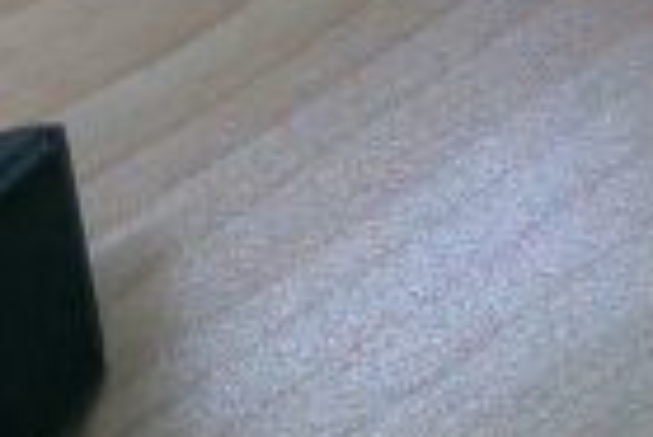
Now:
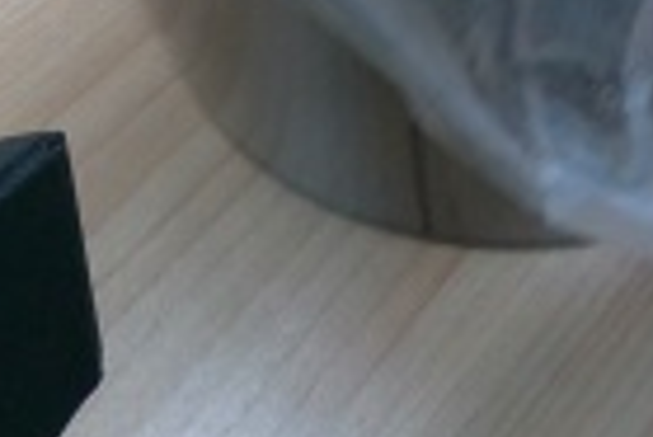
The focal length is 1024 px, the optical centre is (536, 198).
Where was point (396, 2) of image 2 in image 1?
out of view
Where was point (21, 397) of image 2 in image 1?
on the gripper
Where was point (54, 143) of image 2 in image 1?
on the gripper
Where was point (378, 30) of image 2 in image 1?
out of view
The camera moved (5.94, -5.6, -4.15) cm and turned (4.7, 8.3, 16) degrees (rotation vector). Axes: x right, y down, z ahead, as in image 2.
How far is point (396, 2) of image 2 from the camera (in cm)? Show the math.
Same point in image 1: out of view, so can't triangulate
Estimated depth ≈ 12.2 cm
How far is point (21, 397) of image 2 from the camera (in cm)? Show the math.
Same point in image 1: it moves with the camera, so can't triangulate
Estimated depth ≈ 7.6 cm
